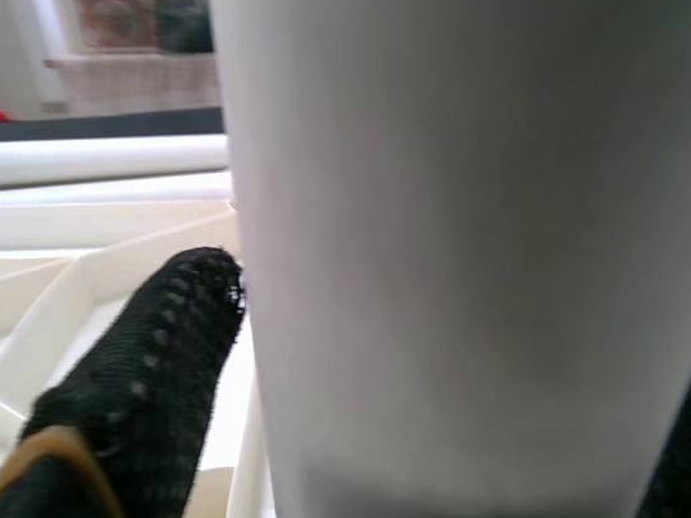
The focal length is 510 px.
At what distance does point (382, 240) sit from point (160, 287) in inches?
1.67

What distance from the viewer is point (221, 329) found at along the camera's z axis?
0.08 meters

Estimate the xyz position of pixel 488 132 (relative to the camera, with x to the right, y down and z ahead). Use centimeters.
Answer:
(1.2, -1.0, 4.2)

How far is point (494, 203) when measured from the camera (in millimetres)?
45

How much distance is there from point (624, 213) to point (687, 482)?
0.120 ft

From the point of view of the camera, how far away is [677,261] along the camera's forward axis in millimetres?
50

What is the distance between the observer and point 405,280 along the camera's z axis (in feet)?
0.16

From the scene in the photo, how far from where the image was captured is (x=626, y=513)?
0.06 meters

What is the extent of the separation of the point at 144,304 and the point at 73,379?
0.01 m

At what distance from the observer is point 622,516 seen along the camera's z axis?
0.210ft

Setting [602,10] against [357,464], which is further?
[357,464]

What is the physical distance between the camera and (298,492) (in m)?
0.07

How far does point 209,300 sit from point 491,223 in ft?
0.17

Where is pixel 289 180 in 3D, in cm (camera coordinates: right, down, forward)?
(-0.6, -0.8, 5.0)

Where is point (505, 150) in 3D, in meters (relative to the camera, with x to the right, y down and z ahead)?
(0.013, -0.009, 0.043)

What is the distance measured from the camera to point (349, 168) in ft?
0.15

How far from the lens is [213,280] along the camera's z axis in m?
0.09

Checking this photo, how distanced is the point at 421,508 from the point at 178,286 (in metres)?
0.05
